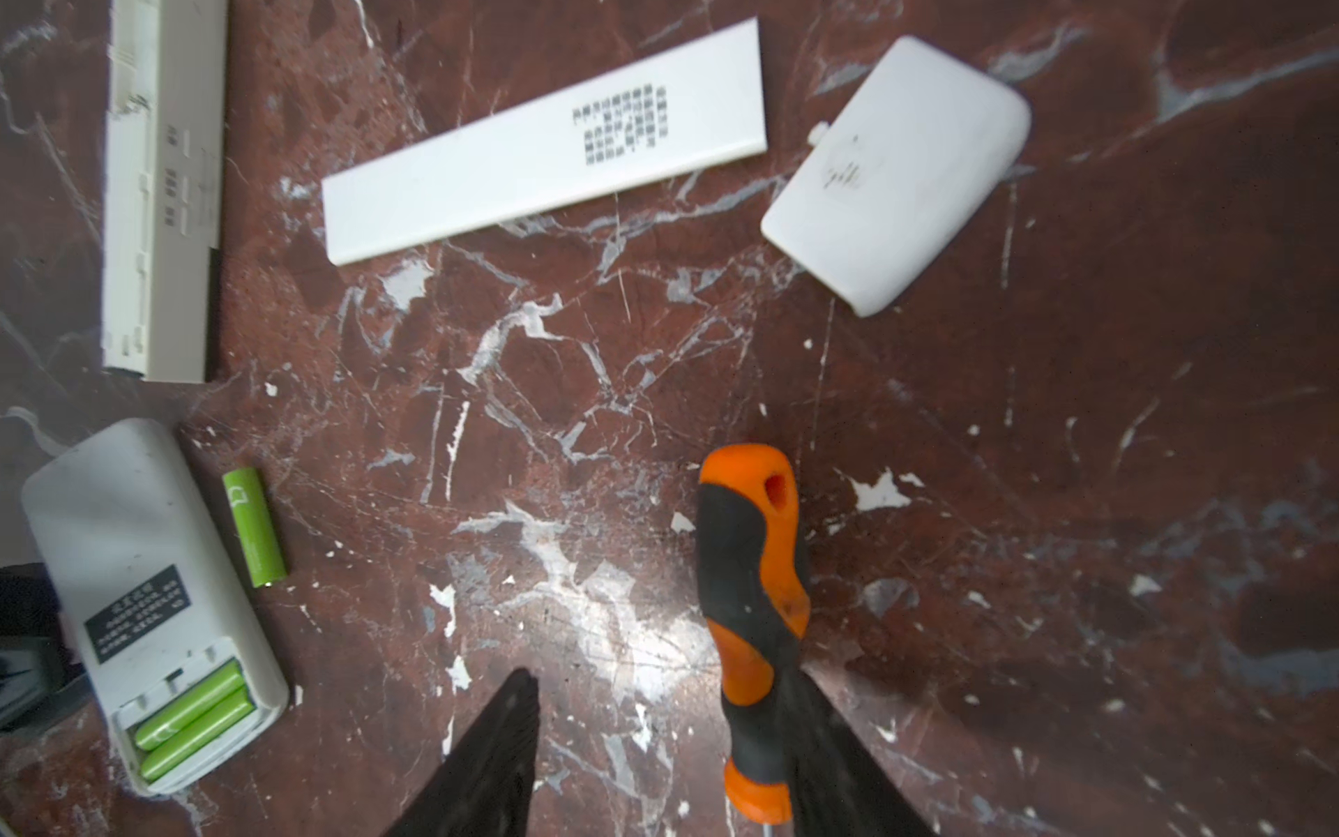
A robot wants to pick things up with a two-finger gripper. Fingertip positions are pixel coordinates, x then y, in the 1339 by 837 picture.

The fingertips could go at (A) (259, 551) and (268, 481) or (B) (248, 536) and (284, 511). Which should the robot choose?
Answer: B

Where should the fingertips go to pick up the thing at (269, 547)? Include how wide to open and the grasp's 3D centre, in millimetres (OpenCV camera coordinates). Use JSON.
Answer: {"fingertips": [[238, 432], [287, 620]], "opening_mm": 73, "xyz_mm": [-155, 38, 187]}

